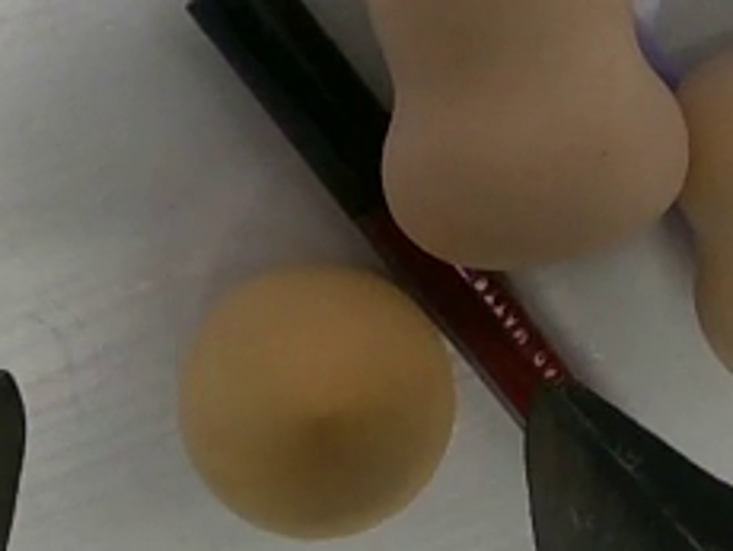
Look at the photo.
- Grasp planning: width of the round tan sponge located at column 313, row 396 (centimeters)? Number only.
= 3.9
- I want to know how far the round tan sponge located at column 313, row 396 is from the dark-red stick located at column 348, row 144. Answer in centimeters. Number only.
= 3.5
